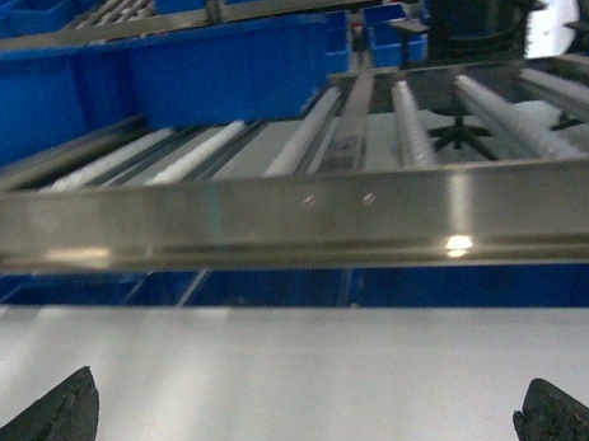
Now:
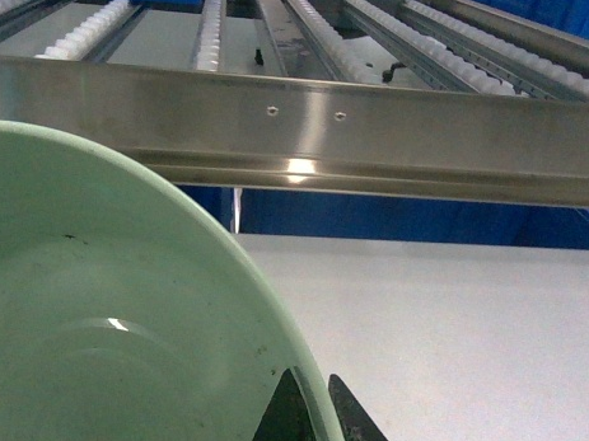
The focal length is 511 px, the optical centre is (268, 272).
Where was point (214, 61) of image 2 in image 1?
[276, 163]
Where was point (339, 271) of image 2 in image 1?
[392, 336]
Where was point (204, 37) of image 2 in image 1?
[287, 144]
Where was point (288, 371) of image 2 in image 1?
on the gripper
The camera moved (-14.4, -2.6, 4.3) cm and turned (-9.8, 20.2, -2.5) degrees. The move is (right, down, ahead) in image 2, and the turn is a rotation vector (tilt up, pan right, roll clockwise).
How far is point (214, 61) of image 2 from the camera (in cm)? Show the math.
Same point in image 1: (276, 163)
Lens distortion: small
Corrected for the turn = (276, 163) rotated by (9.8, -20.2, 2.5) degrees = (91, 53)
Shift in x = 91 - 214 = -123 px
Pixels from centre = 91 - 268 = -177 px
Depth = (focal length * move right - pixels from centre * move ahead) / shift = (511 * (-14.4) - (-177) * 4.3) / (-123) = (-7358.4 - (-761.1)) / (-123) = -6597.3 / (-123) = 53.6 cm
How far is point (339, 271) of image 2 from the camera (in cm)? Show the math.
Same point in image 1: (392, 336)
Lens distortion: small
Corrected for the turn = (392, 336) rotated by (9.8, -20.2, 2.5) degrees = (208, 248)
Shift in x = 208 - 339 = -131 px
Pixels from centre = 208 - 268 = -60 px
Depth = (focal length * move right - pixels from centre * move ahead) / shift = (511 * (-14.4) - (-60) * 4.3) / (-131) = (-7358.4 - (-258)) / (-131) = -7100.4 / (-131) = 54.2 cm
